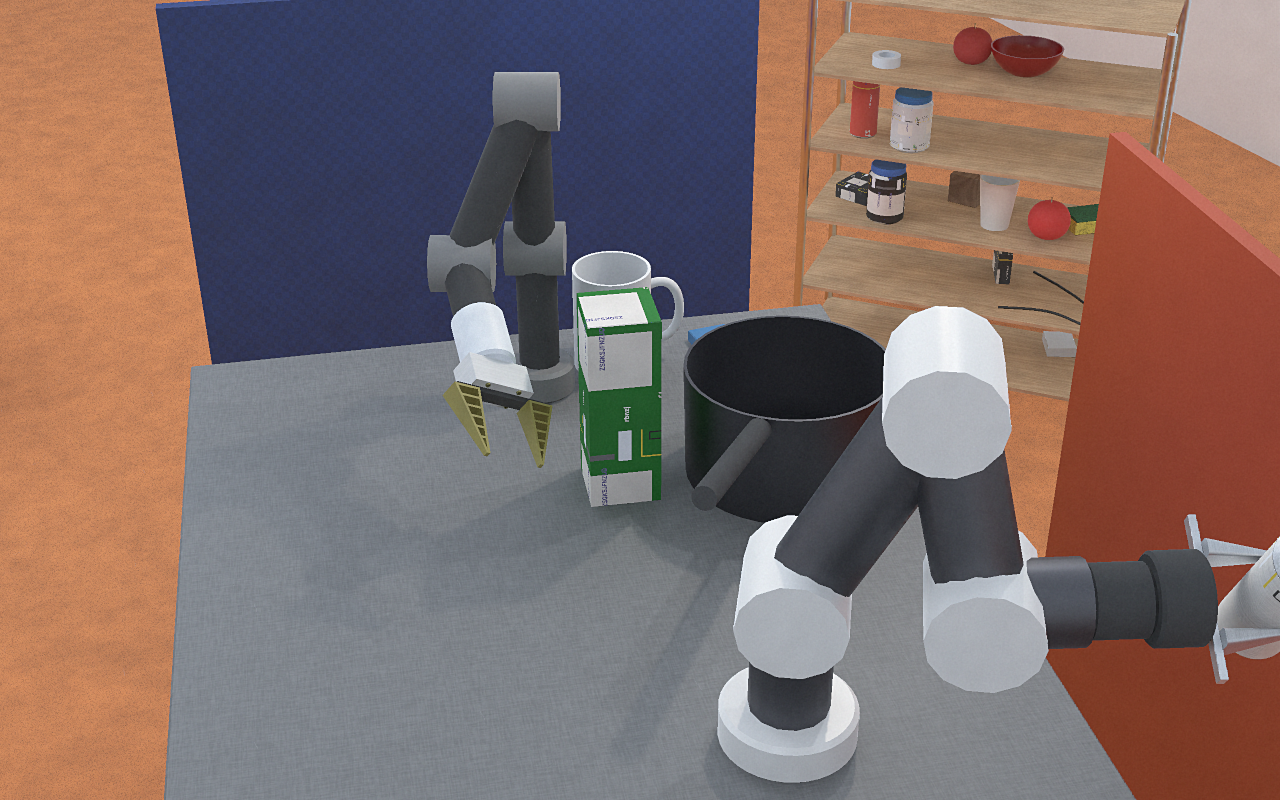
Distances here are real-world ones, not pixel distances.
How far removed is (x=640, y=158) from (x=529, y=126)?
0.616 meters

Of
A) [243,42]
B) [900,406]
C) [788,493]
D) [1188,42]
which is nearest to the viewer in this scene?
[900,406]

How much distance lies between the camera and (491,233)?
1.562 m

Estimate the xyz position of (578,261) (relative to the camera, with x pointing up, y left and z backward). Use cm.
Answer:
(14.7, 6.5, -174.6)

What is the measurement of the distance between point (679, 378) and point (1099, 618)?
2.333ft

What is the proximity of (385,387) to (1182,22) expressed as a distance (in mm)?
1964

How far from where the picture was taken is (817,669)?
46.82 inches

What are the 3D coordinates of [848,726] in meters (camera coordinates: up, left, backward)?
(-0.247, -0.158, -1.245)

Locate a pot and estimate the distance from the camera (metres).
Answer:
(778, 387), 1.675 metres

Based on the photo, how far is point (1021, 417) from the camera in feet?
10.537

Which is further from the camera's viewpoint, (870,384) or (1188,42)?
(1188,42)

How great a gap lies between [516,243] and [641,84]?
21.19 inches

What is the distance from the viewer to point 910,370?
3.502 feet

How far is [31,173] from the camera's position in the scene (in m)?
4.258

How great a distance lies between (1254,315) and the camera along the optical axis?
1621mm

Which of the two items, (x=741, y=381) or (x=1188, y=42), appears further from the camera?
(x=1188, y=42)

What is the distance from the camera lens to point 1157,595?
112.8 centimetres

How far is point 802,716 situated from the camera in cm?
123.4
